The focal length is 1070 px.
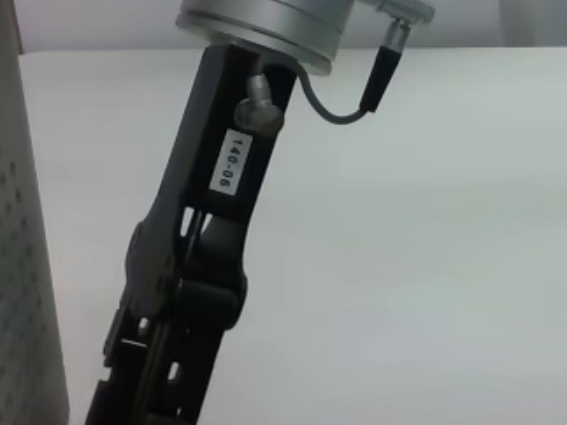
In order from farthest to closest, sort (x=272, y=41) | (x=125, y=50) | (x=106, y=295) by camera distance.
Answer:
(x=125, y=50)
(x=106, y=295)
(x=272, y=41)

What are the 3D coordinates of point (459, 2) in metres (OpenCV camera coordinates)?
(0.138, -0.165, 0.832)

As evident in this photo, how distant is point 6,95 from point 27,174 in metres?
0.031

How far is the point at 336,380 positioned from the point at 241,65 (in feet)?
0.531

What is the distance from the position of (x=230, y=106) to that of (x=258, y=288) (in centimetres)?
19.2

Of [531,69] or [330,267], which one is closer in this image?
[330,267]

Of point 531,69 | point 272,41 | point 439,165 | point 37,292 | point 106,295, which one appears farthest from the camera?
point 531,69

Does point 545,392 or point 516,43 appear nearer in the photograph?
point 545,392

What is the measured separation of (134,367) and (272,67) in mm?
107

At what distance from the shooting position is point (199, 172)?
0.329m

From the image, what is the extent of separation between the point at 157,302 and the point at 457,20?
1.847 feet

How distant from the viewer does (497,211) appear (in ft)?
1.838

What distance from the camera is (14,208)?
35.0 cm

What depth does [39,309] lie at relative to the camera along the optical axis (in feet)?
1.224

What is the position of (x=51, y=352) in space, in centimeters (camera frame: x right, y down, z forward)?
(-8.2, 4.9, 38.6)

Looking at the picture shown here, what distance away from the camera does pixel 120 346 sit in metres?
0.350

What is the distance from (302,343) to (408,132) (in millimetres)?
241

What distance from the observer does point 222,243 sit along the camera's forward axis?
333 mm

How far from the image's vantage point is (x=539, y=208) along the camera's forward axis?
1.841ft

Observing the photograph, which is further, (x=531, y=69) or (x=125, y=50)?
(x=125, y=50)

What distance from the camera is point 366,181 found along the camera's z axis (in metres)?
0.606

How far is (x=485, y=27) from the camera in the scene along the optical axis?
0.838 meters

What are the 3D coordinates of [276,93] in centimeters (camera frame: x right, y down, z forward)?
(-0.2, -3.7, 33.1)
